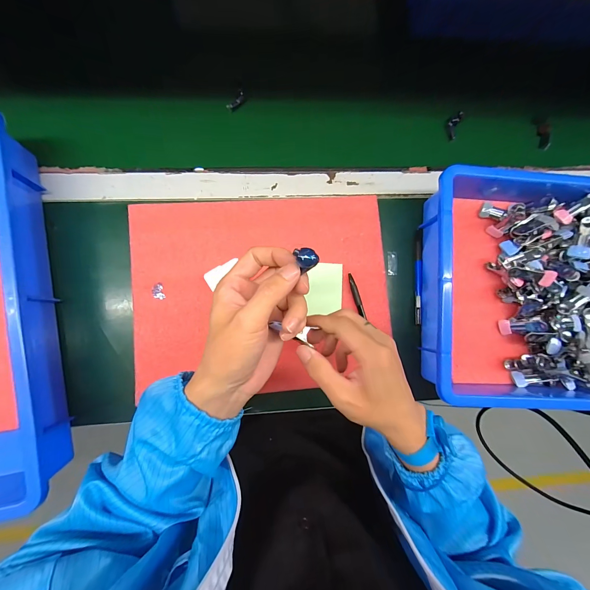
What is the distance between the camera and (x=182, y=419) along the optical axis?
0.240 meters

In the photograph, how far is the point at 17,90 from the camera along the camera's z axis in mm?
615

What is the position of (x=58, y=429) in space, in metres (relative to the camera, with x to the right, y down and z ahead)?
(-0.278, 0.157, 0.331)

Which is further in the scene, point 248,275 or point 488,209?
point 488,209

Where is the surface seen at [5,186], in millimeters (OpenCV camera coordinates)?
(-317, -119, 309)

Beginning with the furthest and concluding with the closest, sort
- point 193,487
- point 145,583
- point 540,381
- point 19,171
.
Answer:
point 540,381, point 19,171, point 193,487, point 145,583

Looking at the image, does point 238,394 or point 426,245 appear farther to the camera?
point 426,245

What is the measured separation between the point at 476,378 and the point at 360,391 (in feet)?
0.748

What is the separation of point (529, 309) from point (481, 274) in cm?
7.3

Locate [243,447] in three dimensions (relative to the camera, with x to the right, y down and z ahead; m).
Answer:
(-0.074, 0.219, 0.406)

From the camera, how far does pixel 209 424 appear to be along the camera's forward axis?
0.801 feet

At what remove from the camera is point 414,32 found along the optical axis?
46.4 cm

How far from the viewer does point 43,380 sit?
1.059ft

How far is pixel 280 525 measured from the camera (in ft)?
0.852

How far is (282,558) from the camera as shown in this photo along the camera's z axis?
23.2cm

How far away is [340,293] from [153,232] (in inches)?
10.51

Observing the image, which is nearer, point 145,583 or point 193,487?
point 145,583

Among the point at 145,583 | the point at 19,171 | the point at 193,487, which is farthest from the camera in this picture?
the point at 19,171

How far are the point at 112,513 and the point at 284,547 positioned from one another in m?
0.165

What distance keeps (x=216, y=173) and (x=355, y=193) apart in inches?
8.13

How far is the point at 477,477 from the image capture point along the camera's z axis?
0.266 metres

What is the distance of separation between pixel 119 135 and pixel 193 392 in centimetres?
52.5

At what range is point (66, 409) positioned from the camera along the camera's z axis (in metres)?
0.358
